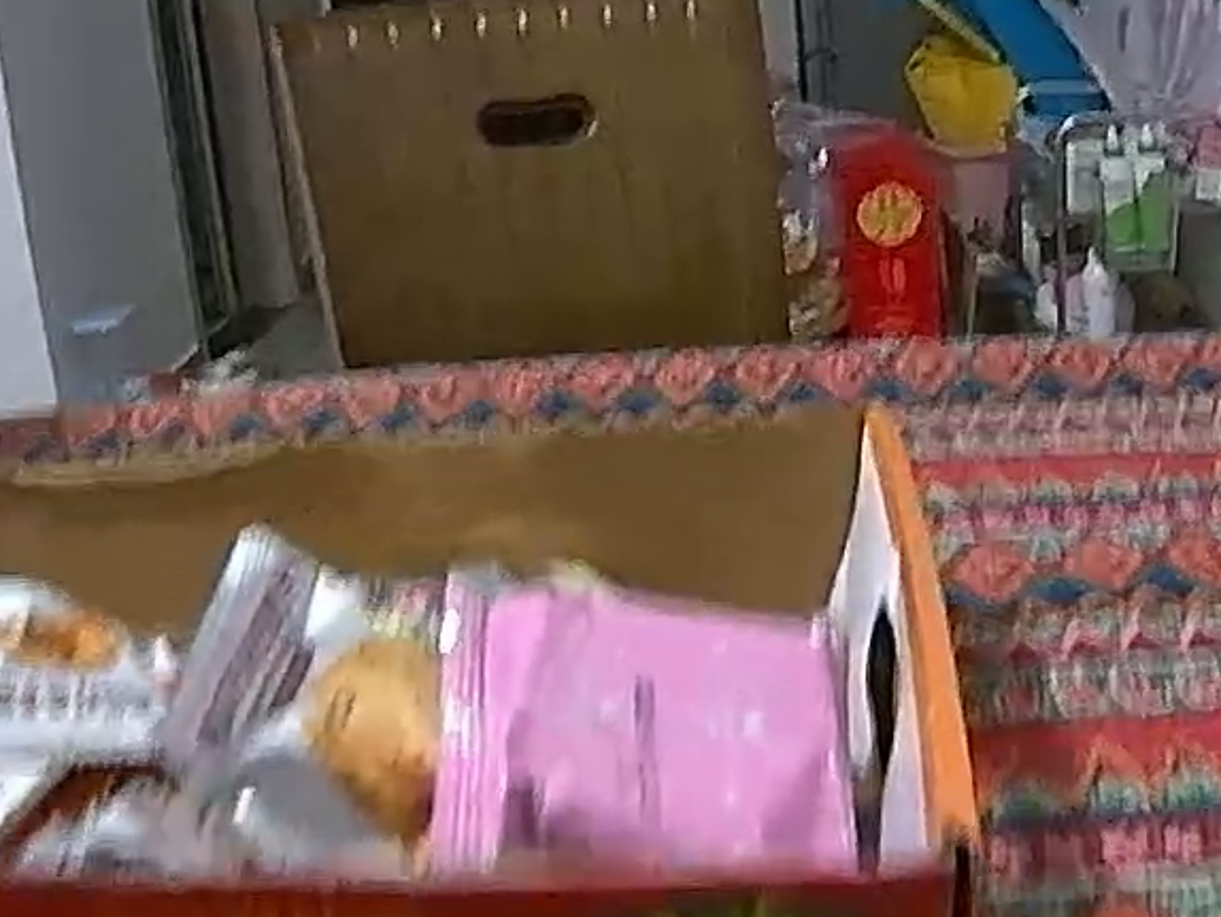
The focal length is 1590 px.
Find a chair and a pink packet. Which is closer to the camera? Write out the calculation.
Chair: pixel (530, 181), depth ≈ 122.0 cm
Pink packet: pixel (639, 735), depth ≈ 30.2 cm
Compare the depths: 30.2 < 122.0
Answer: pink packet
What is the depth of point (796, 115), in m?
2.206
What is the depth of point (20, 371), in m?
2.908
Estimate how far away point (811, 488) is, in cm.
44.9
